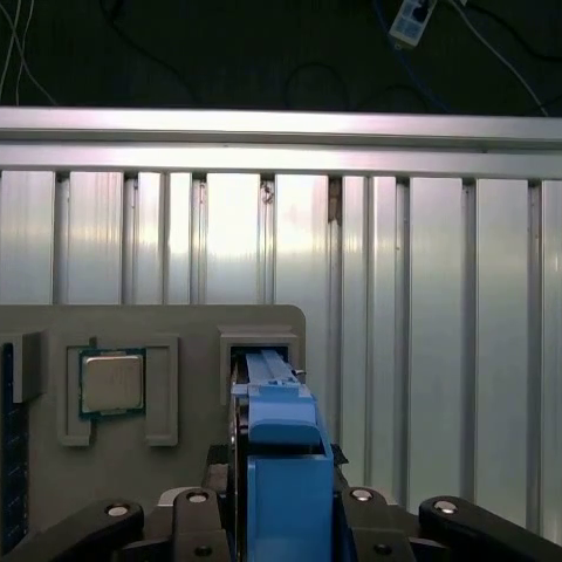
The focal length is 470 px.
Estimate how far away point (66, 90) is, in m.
1.105
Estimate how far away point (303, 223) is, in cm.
27.4
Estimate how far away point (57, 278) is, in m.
0.271
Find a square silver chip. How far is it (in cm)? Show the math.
Position in the image: (110, 375)
Edge pixels: (82, 383), (142, 381)
Size in pixels = √((142 − 82)² + (383 − 381)²) = 60 px
True size ≈ 3.1 cm
Depth = focal length × true size ÷ size in pixels = 470 × 3.1 ÷ 60 = 24.3 cm
